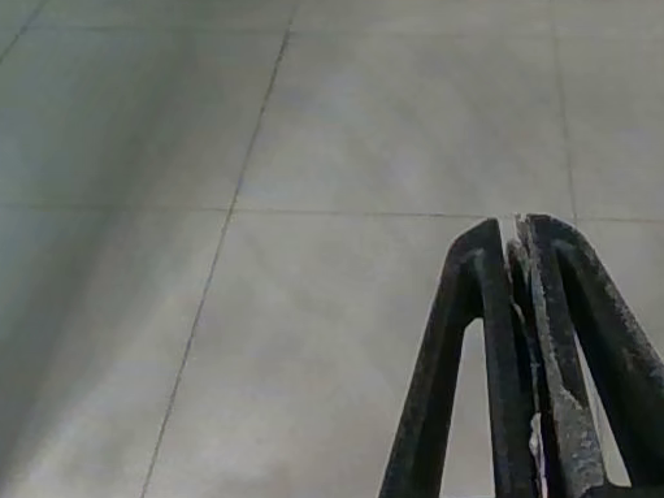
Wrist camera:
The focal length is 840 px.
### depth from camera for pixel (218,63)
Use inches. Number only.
66.8

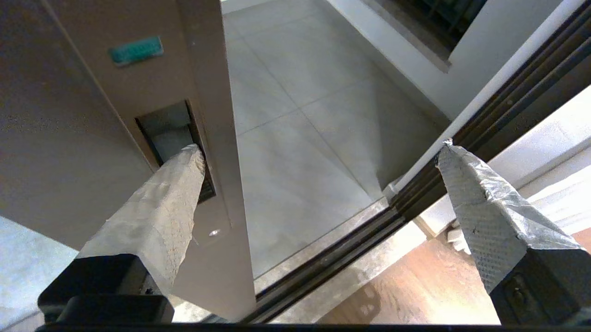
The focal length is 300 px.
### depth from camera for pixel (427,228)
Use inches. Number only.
46.2

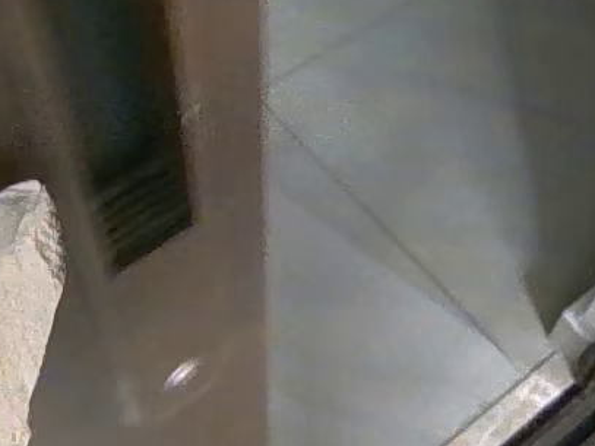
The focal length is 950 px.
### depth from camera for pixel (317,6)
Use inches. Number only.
59.7

